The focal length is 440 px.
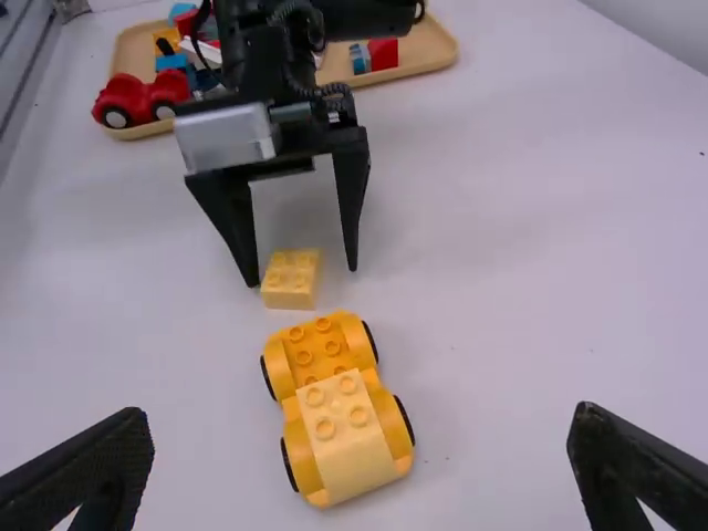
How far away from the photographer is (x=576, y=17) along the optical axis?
0.511 meters

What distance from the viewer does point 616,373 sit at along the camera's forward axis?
0.772 feet

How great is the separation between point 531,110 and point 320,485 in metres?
0.365

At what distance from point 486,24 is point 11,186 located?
20.96 inches

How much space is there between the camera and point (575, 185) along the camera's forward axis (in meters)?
0.330

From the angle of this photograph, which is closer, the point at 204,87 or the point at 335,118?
the point at 335,118

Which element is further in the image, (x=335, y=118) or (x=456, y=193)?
(x=456, y=193)

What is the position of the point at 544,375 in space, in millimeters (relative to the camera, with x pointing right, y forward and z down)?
(104, 238, 58)

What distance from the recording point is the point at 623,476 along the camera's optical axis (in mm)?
75

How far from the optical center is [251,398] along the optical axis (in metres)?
0.244

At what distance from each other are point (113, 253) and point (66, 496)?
296mm

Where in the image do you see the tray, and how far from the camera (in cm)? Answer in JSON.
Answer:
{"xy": [434, 53], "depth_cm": 47.3}

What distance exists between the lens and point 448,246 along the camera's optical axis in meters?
0.302

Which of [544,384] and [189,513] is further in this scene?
[544,384]

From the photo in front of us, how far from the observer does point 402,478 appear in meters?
0.212

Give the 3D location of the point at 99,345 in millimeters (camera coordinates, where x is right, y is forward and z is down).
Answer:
(-164, 276, 48)

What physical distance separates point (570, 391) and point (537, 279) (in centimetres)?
7.6

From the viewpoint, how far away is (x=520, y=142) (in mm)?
368
